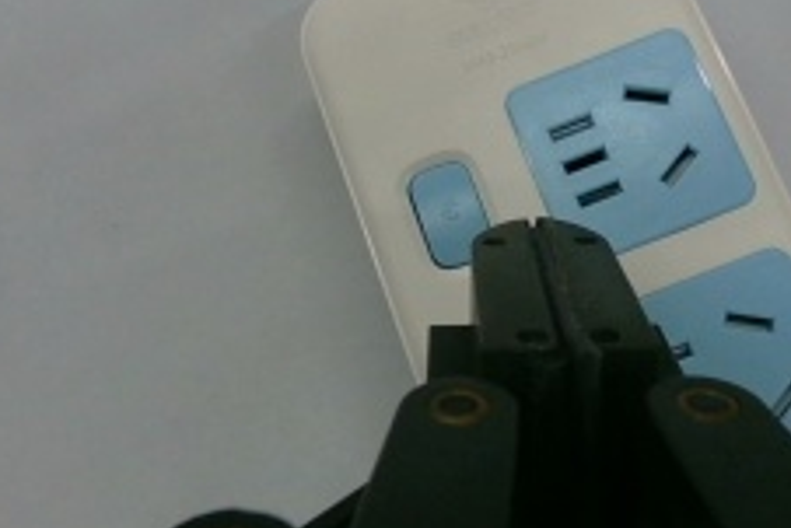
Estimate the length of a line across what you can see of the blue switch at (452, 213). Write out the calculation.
Actual span ≈ 1.1 cm
Endpoints: (422, 224), (482, 204)
Span in pixels = √((482 − 422)² + (224 − 204)²) = 63 px
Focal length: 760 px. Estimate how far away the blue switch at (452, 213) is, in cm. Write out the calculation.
Distance from the camera = focal length × actual span / span in pixels = 760 × 1.1 / 63 = 13.3 cm
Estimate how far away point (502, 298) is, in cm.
8.6
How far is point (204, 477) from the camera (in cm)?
15.9
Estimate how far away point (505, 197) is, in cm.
13.3
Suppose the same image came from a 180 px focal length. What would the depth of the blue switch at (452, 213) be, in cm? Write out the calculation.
Distance from the camera = focal length × actual span / span in pixels = 180 × 1.1 / 63 = 3.1 cm
